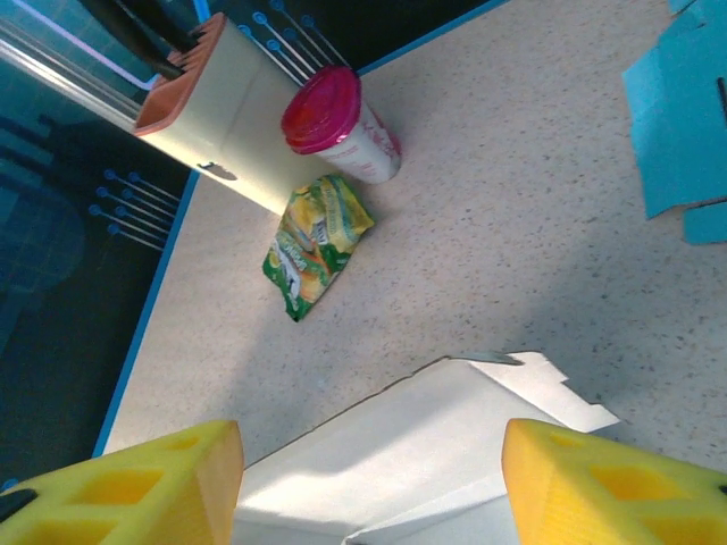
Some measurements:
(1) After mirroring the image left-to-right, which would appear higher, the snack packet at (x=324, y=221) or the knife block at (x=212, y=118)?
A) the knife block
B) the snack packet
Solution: A) the knife block
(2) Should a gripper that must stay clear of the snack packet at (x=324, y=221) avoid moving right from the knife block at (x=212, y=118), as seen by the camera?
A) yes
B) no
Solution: A) yes
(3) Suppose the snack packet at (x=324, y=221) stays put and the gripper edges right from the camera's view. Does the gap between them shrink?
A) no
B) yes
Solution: A) no
